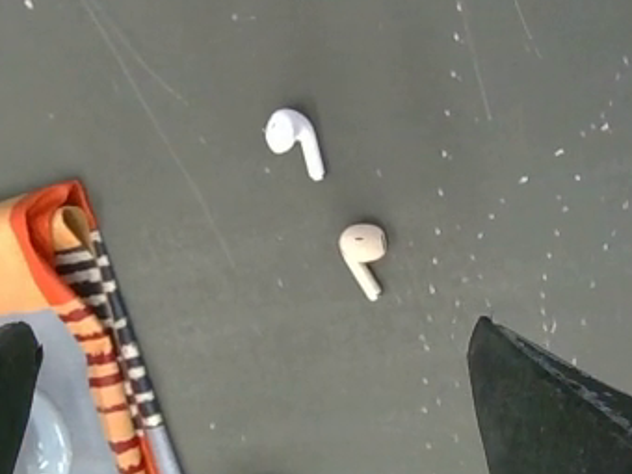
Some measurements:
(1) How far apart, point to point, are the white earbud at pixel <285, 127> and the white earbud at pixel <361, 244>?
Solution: 55 mm.
